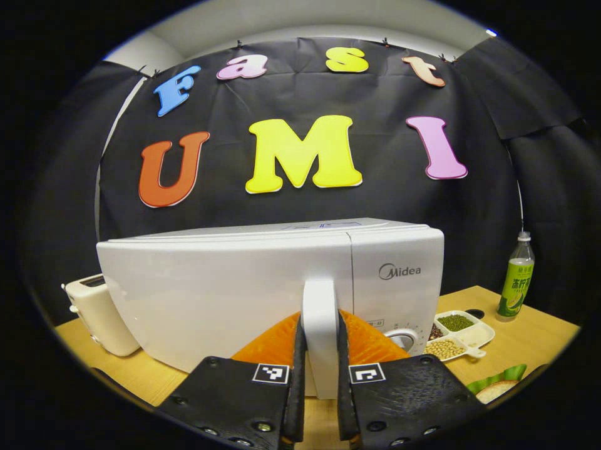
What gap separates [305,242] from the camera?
132mm

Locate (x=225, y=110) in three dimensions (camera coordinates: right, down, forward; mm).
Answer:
(-300, -490, 611)

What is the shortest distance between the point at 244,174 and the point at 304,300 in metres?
0.578

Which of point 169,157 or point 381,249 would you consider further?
point 169,157

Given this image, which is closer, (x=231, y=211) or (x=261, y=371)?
(x=261, y=371)

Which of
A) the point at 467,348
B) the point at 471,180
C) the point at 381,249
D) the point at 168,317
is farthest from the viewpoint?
the point at 471,180

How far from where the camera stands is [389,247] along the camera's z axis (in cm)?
12.5

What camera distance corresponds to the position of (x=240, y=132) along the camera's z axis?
61.5 centimetres

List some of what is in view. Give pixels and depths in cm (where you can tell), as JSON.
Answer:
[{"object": "microwave", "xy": [225, 287], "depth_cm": 13.7}, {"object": "desk", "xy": [519, 340]}]

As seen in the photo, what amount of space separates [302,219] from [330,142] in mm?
306

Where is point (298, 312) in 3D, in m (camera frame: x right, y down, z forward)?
(-0.003, 0.071, 0.131)

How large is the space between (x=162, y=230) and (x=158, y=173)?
24.4 centimetres

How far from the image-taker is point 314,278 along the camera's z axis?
0.130 metres

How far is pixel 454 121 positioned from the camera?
20.99 inches

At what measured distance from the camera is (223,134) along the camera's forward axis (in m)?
0.611

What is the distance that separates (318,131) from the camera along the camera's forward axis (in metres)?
0.610

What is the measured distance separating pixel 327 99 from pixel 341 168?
1.123 feet

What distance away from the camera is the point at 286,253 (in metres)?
0.132
